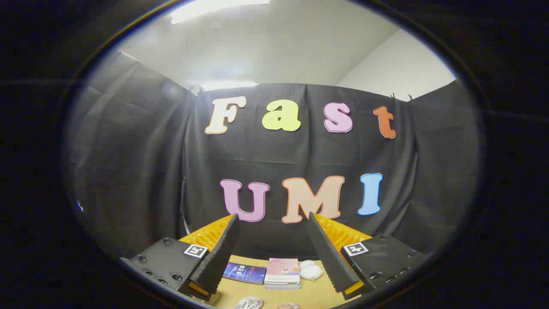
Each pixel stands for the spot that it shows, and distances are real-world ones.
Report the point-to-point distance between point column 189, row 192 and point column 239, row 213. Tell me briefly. About 40.8 centimeters apart.
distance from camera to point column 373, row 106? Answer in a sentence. Its depth is about 75.1 centimeters.
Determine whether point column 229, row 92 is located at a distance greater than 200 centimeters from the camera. no
